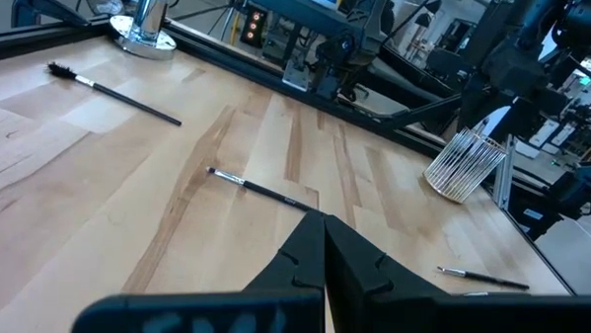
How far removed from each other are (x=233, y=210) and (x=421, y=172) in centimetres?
39.2

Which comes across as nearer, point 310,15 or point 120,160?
point 120,160

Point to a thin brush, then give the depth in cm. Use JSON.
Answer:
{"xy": [259, 189], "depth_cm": 32.2}

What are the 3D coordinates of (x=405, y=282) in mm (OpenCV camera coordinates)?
(22, 23, 62)

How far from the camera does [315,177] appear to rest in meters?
0.39

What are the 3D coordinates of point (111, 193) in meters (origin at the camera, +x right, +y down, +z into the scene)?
(-0.142, 0.021, 0.246)

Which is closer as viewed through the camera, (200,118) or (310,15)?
(200,118)

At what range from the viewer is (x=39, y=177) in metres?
0.23

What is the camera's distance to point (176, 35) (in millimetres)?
564

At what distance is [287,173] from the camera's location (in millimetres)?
374

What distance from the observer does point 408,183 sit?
497 millimetres

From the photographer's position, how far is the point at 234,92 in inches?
20.14

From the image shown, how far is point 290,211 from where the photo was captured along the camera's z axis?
318 millimetres

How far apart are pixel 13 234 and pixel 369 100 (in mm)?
652

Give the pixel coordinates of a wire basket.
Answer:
[464, 164]

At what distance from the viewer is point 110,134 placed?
0.991ft

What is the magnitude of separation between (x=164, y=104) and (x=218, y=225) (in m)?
0.20

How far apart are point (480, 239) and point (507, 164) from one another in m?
0.24

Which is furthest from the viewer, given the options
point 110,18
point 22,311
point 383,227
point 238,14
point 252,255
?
point 238,14
